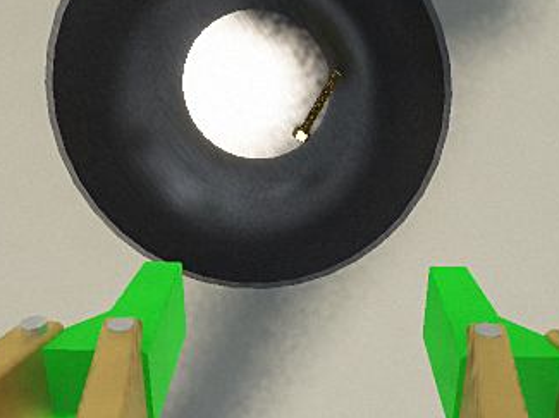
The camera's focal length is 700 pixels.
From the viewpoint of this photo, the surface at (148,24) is 33.6 centimeters away.
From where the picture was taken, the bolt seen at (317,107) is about 34.8 centimeters away.
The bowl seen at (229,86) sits 35.3 centimeters from the camera.
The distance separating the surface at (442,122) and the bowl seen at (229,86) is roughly 10.9 centimeters.
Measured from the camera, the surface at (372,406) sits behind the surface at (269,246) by 6.8 centimeters.
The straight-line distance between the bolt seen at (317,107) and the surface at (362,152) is 3.1 centimeters.
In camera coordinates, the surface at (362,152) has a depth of 34.9 centimeters.
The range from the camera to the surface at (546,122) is 35.7 centimeters.
